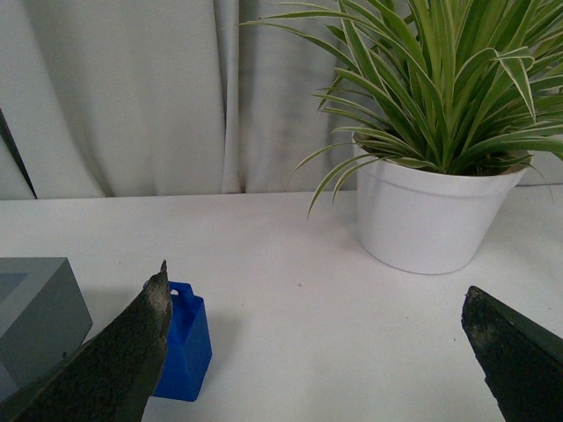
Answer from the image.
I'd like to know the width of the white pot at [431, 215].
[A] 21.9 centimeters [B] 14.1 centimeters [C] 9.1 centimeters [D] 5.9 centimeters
[B] 14.1 centimeters

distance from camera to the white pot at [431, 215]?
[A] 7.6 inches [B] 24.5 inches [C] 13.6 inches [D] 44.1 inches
[C] 13.6 inches

